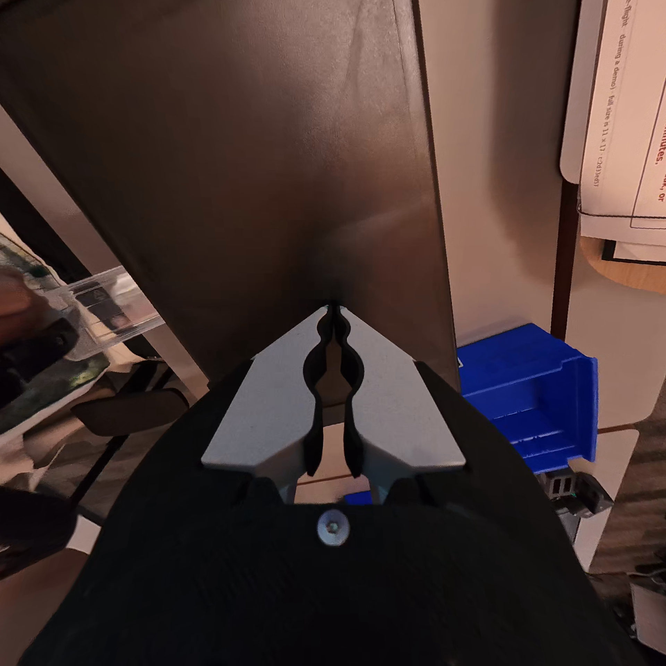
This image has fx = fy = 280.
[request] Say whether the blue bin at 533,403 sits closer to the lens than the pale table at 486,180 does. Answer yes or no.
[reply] No
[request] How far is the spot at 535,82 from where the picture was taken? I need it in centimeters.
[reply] Around 26.3 cm
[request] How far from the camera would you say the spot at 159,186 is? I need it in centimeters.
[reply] Around 12.2 cm
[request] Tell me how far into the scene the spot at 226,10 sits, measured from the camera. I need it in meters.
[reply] Around 0.094 m
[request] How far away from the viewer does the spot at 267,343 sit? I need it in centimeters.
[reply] Around 16.5 cm
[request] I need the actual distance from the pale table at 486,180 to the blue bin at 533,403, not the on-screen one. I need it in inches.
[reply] Around 15.0 in
